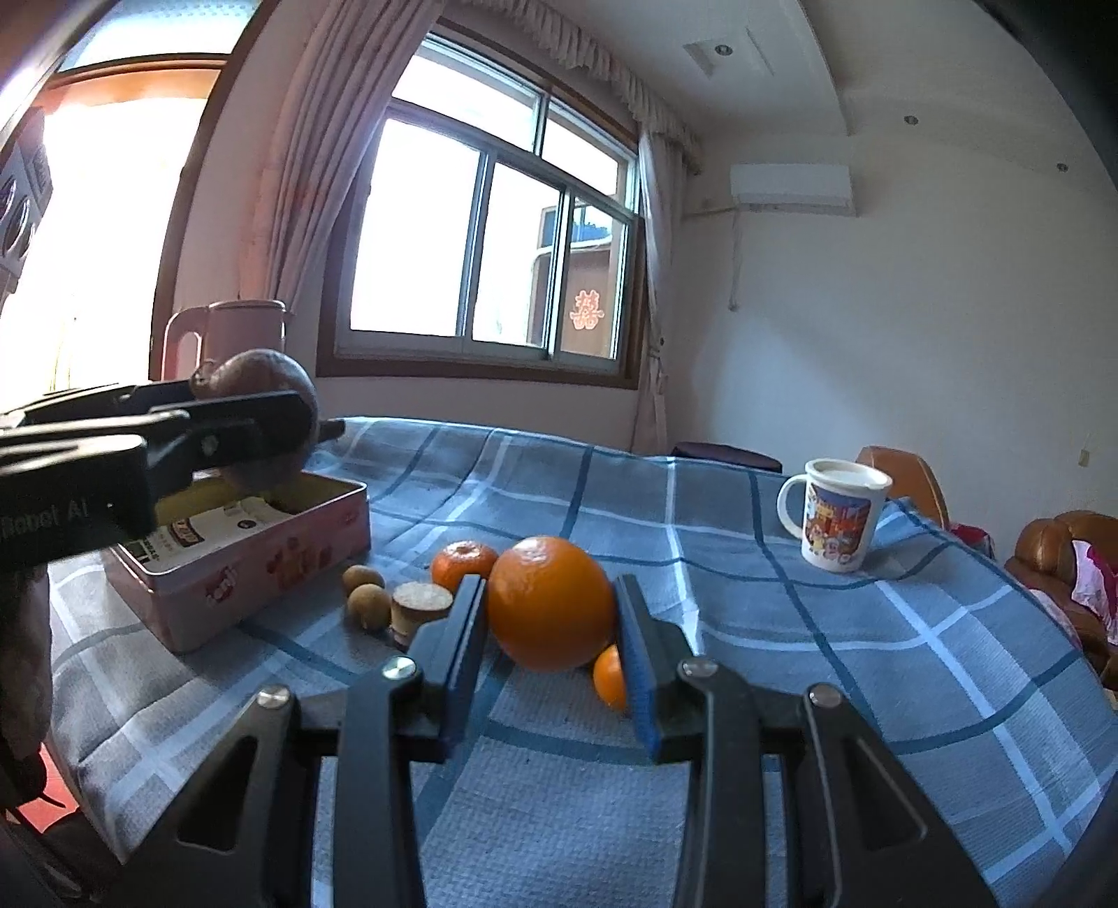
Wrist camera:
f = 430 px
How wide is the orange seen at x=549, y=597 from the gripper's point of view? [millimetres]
Maybe 33 mm.

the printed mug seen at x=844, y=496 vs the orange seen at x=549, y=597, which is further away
The printed mug is the more distant one.

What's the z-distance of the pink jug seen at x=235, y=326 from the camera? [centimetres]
The depth is 41 cm.

